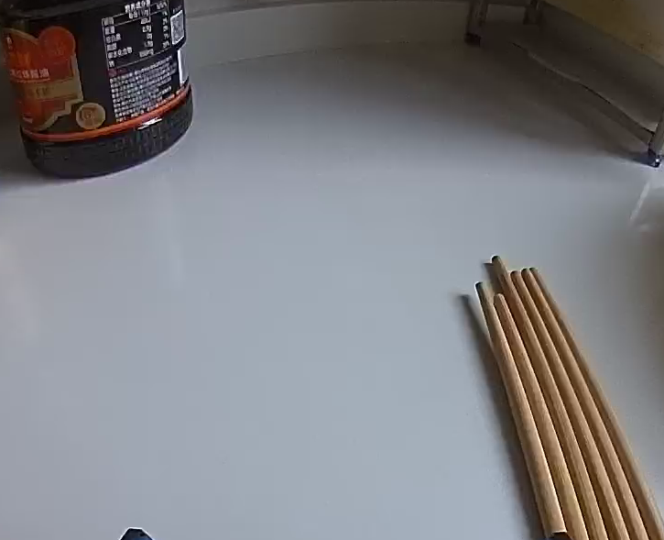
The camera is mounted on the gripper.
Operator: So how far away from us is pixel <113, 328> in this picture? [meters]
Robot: It's roughly 0.202 m from the lens.
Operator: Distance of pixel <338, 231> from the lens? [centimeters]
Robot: Around 25.2 cm.
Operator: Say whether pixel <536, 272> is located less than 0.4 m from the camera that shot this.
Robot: Yes
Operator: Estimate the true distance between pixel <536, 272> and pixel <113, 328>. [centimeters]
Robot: My estimate is 17.7 cm.
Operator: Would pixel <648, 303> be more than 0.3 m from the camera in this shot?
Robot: No
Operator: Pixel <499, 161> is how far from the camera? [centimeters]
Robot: Around 31.5 cm.
